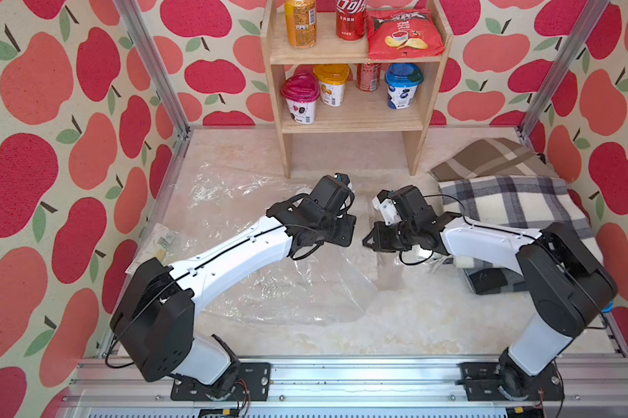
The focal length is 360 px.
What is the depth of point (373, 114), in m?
0.98
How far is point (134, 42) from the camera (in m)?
0.99
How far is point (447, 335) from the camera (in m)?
0.82
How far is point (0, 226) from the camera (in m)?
0.59
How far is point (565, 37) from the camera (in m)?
1.01
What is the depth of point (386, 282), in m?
0.90
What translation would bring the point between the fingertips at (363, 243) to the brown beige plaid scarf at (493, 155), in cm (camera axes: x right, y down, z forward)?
41.3, -22.7, 18.6
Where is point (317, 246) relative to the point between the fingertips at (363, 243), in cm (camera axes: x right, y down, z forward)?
-10.9, -3.6, -18.1
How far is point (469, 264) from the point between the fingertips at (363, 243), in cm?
25.7
